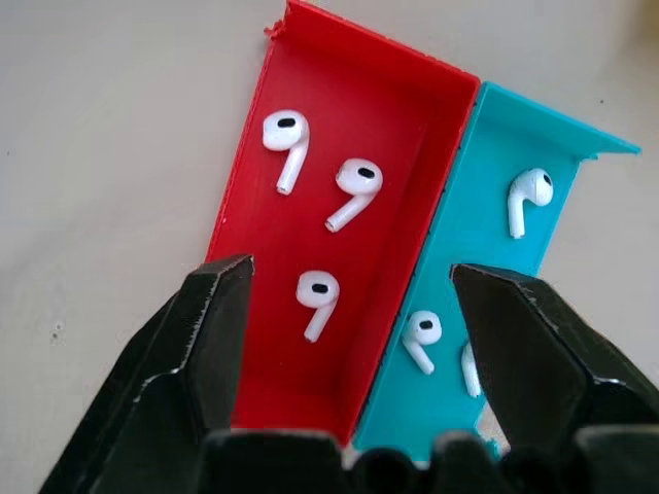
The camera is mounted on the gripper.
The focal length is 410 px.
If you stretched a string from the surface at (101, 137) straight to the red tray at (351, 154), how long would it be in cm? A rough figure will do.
9

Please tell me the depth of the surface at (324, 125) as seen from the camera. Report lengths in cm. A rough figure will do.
16

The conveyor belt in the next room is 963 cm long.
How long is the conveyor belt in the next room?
The conveyor belt in the next room is 963 cm long.

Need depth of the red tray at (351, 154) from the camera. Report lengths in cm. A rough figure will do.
16

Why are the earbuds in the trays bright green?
They're white, not green.

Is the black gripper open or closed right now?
It's open.

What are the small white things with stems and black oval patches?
Wireless earbuds.

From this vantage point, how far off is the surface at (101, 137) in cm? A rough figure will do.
15

